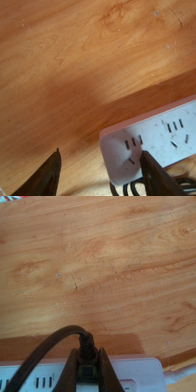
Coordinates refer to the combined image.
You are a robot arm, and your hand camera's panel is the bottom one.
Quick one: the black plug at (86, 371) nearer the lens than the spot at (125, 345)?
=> yes
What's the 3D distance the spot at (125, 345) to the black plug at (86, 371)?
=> Approximately 7.7 cm.
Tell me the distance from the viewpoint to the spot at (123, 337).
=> Somewhere near 14.8 cm.
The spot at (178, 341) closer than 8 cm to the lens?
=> no
